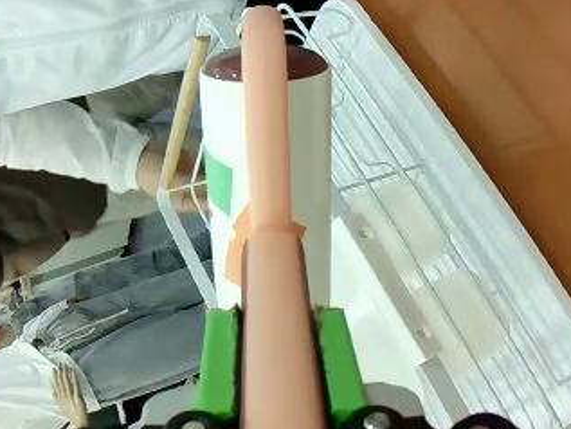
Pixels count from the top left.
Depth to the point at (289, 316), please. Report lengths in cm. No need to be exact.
14
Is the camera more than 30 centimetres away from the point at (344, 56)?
yes
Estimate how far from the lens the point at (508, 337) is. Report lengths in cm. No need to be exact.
43
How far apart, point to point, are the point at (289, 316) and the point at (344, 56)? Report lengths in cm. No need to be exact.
49
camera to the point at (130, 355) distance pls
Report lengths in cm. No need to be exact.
187
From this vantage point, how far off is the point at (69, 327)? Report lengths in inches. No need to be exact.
75
